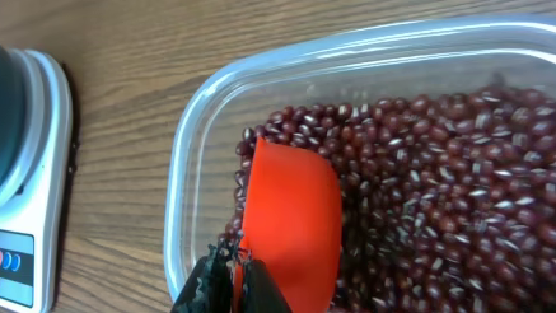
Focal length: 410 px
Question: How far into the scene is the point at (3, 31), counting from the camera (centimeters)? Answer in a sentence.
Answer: Measured from the camera, the point at (3, 31) is 43.5 cm away.

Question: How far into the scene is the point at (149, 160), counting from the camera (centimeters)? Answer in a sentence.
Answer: Measured from the camera, the point at (149, 160) is 28.6 cm away.

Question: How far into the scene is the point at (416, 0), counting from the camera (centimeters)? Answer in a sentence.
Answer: Measured from the camera, the point at (416, 0) is 20.7 cm away.

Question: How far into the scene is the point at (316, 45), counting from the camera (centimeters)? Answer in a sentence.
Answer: Measured from the camera, the point at (316, 45) is 14.8 cm away.

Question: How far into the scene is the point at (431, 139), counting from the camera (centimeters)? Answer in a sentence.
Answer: Measured from the camera, the point at (431, 139) is 16.5 cm away.

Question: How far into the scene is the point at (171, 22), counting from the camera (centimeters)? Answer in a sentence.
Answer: Measured from the camera, the point at (171, 22) is 29.5 cm away.

